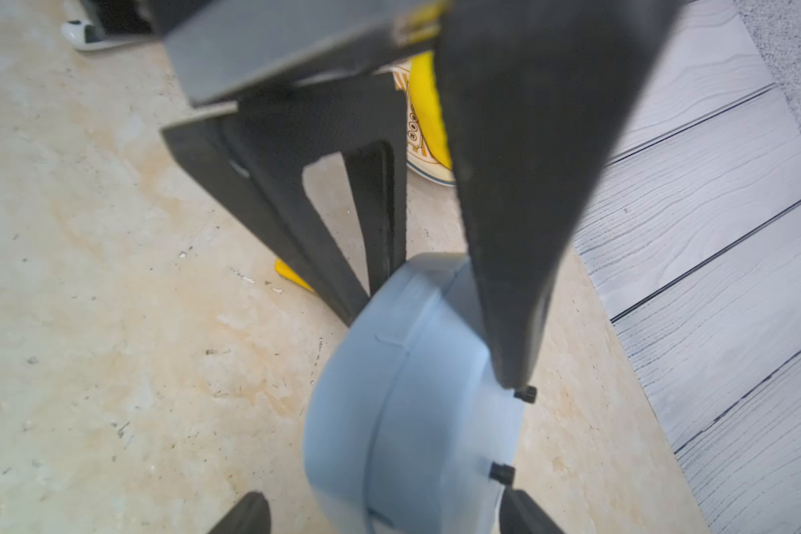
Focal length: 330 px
### How far back from the lens is the light-blue alarm at x=406, y=428?
[A] 7.5 centimetres [B] 2.3 centimetres [C] 4.1 centimetres
A

### Vertical misalignment, gripper frame, to the light-blue alarm at x=406, y=428: how much and which way?
[A] 3.1 centimetres up [B] 3.1 centimetres down
A

